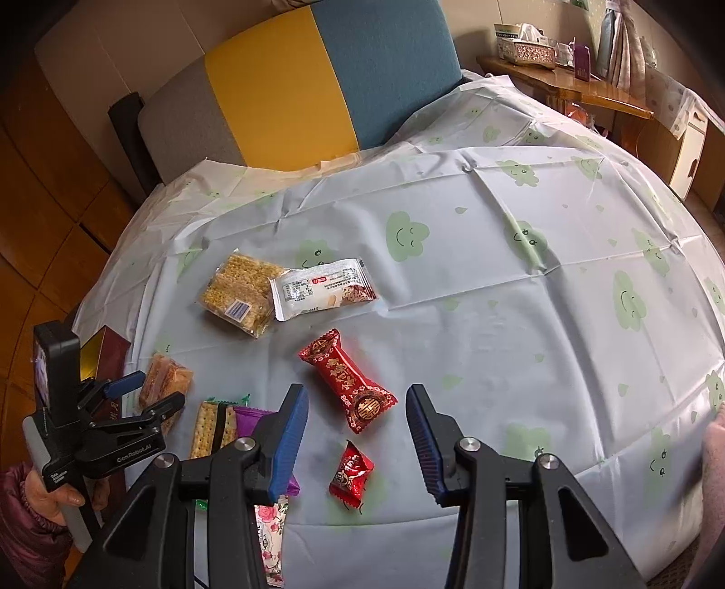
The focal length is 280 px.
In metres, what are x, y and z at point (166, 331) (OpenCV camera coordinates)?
(-0.244, 0.020, 0.297)

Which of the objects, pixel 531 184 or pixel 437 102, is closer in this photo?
pixel 531 184

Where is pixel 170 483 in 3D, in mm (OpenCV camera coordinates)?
(-51, 46, 54)

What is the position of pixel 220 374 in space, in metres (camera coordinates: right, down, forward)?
(-0.133, 0.056, 0.246)

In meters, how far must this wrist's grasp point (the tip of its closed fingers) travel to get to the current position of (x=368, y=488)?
0.09

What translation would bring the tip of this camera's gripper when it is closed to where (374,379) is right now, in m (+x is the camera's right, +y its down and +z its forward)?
(0.013, 0.012, 0.078)

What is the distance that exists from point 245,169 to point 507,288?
83.7 cm

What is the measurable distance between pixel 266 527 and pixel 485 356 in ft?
0.67

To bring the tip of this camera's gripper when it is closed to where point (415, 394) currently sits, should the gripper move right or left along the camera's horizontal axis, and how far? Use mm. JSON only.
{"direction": "right", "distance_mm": 22}

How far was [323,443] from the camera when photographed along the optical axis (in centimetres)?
19.0

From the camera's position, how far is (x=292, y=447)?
85mm

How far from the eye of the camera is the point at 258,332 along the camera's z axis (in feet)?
0.83

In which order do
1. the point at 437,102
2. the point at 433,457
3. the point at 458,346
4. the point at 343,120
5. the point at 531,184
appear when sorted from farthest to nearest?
the point at 343,120 → the point at 437,102 → the point at 531,184 → the point at 458,346 → the point at 433,457

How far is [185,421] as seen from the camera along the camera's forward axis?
22.6cm

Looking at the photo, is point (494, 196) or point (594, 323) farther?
point (494, 196)

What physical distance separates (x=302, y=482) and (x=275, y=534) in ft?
0.16

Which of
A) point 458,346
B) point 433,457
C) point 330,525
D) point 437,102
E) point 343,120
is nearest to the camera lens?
point 433,457

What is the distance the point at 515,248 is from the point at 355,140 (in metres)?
0.72

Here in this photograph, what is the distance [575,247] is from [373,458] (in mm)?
268

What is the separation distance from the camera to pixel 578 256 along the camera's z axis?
0.20 m

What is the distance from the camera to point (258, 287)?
261 mm

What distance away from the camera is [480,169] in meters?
0.29

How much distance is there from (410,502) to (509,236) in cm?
24.7

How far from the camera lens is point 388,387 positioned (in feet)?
0.66

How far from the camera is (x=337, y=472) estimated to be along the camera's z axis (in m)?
0.17

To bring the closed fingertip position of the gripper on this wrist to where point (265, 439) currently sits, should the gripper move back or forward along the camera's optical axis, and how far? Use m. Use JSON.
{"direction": "back", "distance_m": 0.049}

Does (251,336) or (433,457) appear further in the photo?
(251,336)
